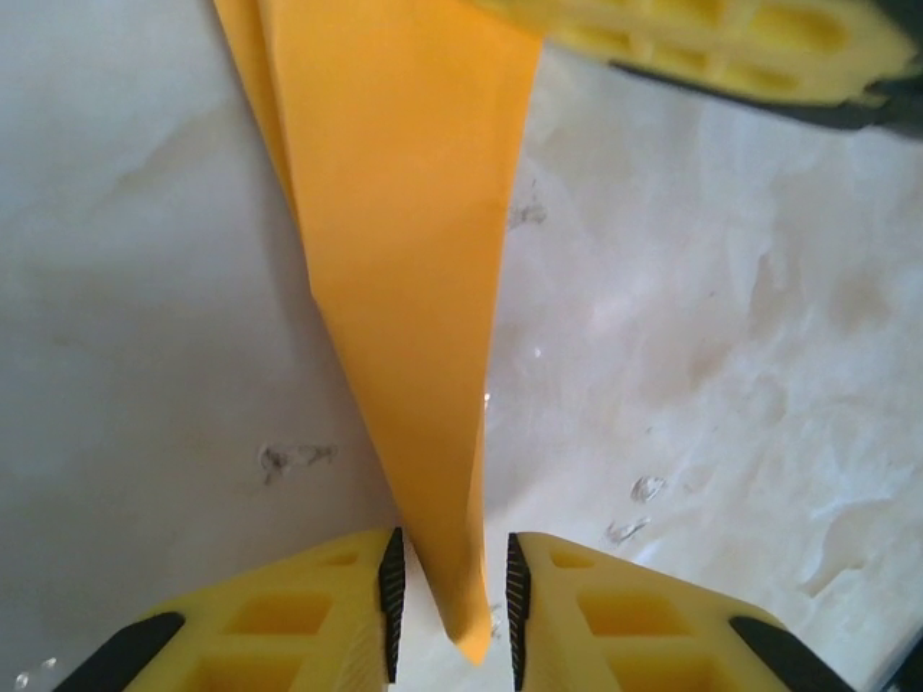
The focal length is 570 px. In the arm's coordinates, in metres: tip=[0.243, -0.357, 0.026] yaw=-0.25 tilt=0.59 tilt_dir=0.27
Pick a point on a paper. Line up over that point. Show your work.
Paper: at (390, 101)
Going straight down, the gripper lands at: (456, 557)
Error right in the picture ≈ -0.009 m
Error up in the picture ≈ 0.071 m
Picture right, in the arm's axes = (cos(yaw), sin(yaw)) = (cos(-0.25), sin(-0.25)) = (0.969, -0.247)
Picture up, in the arm's axes = (-sin(yaw), cos(yaw)) = (0.247, 0.969)
Move = error right × picture right + error up × picture up = -0.009 × (0.969, -0.247) + 0.071 × (0.247, 0.969) = (0.009, 0.071) m
Goal = tip + move = (0.243, -0.357) + (0.009, 0.071) = (0.252, -0.286) m
Distance to move = √(0.009² + 0.071²) = 0.072 m
Lined up already (within 0.02 m)? 0.072 ≥ 0.02, so no
